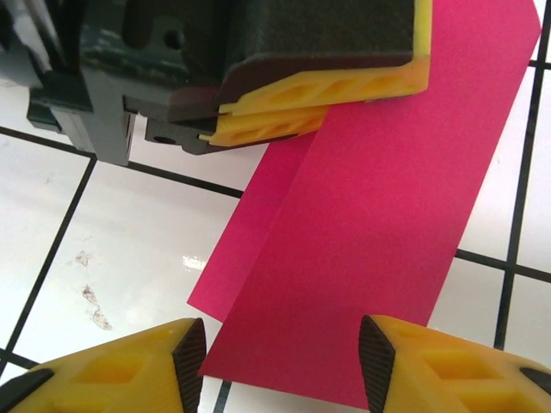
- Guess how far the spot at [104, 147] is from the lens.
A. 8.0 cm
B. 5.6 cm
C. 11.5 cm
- A
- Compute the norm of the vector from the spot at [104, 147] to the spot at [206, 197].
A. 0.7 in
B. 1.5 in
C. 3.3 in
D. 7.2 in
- C
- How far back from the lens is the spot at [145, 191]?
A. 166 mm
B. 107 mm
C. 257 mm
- A
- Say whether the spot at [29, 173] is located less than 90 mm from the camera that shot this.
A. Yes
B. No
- B
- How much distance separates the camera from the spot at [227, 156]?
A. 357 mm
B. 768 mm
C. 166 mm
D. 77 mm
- C
